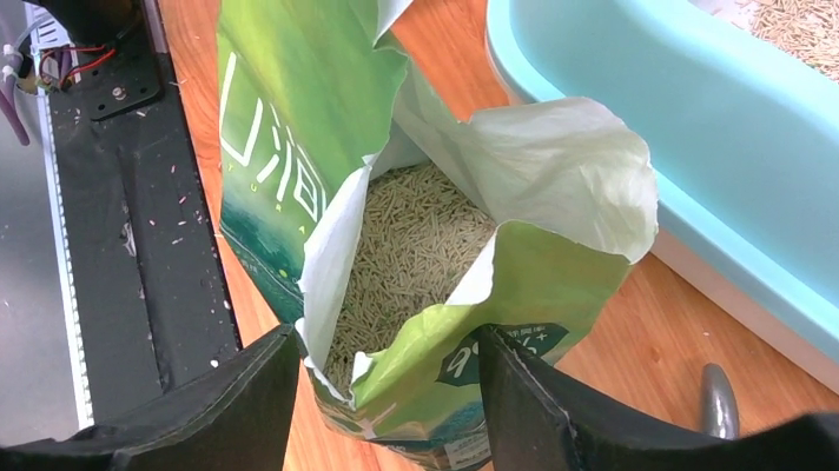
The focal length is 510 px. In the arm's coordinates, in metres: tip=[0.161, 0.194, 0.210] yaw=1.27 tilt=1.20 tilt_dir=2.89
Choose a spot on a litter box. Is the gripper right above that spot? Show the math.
Litter box: pixel (773, 146)
Going straight down, the gripper lands at: (415, 401)
Error right in the image ≈ 0.161 m
Error up in the image ≈ 0.089 m
Image right, in the arm's axes = (cos(yaw), sin(yaw)) = (cos(1.27), sin(1.27)) = (0.296, 0.955)
Image up, in the arm's axes = (-sin(yaw), cos(yaw)) = (-0.955, 0.296)
Move = error right × image right + error up × image up = 0.161 × (0.296, 0.955) + 0.089 × (-0.955, 0.296) = (-0.037, 0.180) m
Goal = tip + move = (0.161, 0.194) + (-0.037, 0.180) = (0.124, 0.374) m
Length of the move = √((-0.037)² + 0.180²) = 0.184 m
Lined up (within 0.02 m)? 0.184 ≥ 0.02, so no
